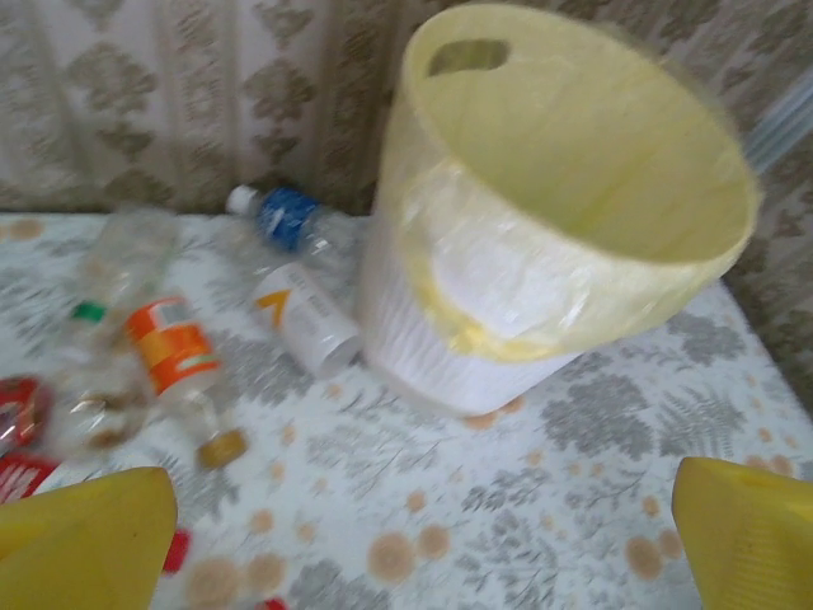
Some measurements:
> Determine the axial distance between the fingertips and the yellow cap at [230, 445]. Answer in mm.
248 mm
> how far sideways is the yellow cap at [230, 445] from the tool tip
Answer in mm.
152 mm left
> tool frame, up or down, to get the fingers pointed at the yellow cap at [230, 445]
down
